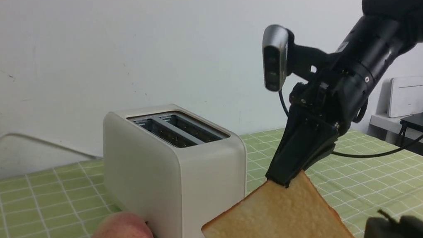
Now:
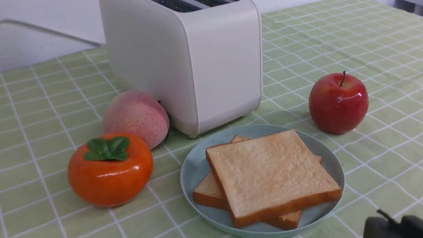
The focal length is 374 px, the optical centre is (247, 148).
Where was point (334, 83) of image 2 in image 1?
hidden
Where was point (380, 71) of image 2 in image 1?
[354, 196]
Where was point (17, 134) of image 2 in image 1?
out of view
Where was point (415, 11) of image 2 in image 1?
[387, 138]
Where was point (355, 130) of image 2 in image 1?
out of view
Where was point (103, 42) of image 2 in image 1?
[100, 156]
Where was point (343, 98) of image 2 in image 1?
hidden
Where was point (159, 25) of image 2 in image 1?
[155, 157]
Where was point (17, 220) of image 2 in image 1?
out of view
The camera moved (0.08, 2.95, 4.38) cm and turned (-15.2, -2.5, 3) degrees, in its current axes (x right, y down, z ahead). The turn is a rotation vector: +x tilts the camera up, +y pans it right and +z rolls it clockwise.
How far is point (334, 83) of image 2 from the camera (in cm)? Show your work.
In image 1: hidden, so can't triangulate
Depth ≈ 49.7 cm
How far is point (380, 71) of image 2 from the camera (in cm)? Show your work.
In image 1: (354, 196)
Lens distortion: small
Corrected for the turn = (354, 196) rotated by (15.2, 2.5, -3) degrees = (372, 90)
Parallax in y = 90 − 71 = 19 px
Pixels from centre = 90 − 148 = -58 px
Depth = (focal length × move down − pixels from centre × move ahead) ÷ parallax = (374 × 2.95 − (-58) × 4.38) ÷ 19 = (1103.3 − (-254.04)) ÷ 19 = 1357.34 ÷ 19 = 71.4 cm
